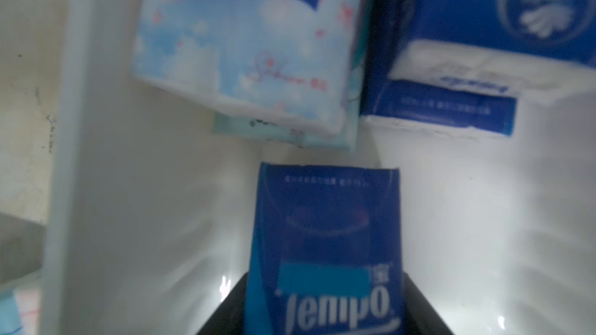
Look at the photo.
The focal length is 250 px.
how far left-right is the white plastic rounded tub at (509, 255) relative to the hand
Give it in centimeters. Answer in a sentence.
In the left-right direction, the white plastic rounded tub at (509, 255) is displaced from the claw by 8.5 centimeters to the right.

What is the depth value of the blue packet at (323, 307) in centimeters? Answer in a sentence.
The estimated depth of the blue packet at (323, 307) from the camera is 6.6 centimeters.

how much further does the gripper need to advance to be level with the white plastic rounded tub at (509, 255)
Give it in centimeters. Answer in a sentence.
The approach depth from the fingertips to the white plastic rounded tub at (509, 255) is about 1.9 centimeters.

